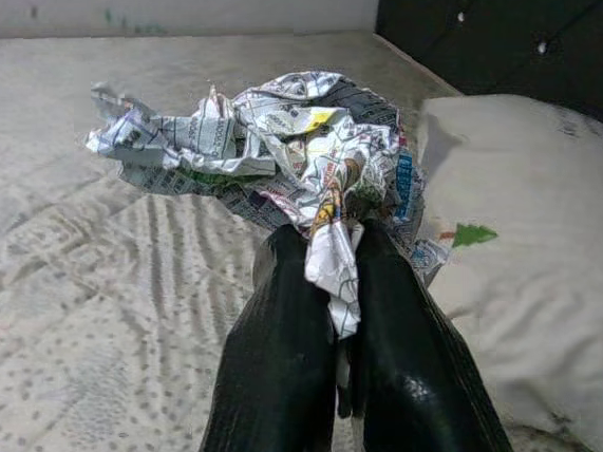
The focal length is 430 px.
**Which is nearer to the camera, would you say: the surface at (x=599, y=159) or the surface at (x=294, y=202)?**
the surface at (x=294, y=202)

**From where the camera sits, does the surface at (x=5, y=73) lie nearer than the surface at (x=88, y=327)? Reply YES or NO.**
NO

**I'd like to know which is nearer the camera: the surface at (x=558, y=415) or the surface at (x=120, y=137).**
the surface at (x=120, y=137)

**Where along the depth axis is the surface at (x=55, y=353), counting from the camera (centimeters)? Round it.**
approx. 46 cm

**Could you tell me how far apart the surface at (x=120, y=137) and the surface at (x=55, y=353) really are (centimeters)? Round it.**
approx. 47 cm

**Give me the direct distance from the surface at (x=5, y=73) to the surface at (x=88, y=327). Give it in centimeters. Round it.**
approx. 78 cm

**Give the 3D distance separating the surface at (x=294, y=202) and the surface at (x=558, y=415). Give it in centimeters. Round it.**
approx. 42 cm

